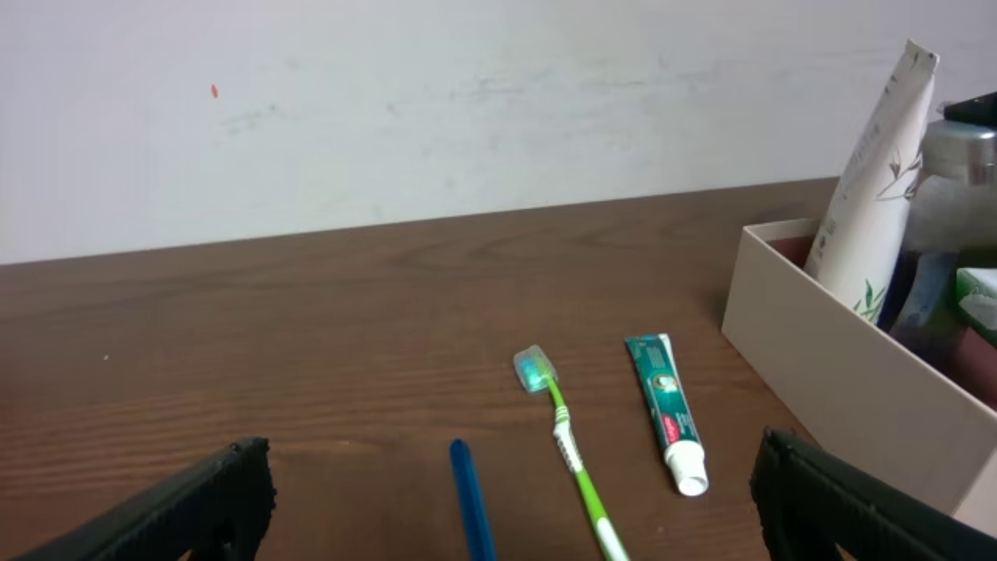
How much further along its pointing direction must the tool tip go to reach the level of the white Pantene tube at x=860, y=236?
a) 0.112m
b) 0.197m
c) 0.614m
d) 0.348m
b
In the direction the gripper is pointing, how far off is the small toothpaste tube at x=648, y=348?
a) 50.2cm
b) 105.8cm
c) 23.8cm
c
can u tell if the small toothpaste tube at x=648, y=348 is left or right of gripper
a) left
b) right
b
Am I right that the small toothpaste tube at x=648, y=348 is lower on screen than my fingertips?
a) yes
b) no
b
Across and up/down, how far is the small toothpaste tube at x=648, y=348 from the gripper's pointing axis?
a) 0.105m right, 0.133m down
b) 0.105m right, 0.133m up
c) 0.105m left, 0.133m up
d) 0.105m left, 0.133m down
a
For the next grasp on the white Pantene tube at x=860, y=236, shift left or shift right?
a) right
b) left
a
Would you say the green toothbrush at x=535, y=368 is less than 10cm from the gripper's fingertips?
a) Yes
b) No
b
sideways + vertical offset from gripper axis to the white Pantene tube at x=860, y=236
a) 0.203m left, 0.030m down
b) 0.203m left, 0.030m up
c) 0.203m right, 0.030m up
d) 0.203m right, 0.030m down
d
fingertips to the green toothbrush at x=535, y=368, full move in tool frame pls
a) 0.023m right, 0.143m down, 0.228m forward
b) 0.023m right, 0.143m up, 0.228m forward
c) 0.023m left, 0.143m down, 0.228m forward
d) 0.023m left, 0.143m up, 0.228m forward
a
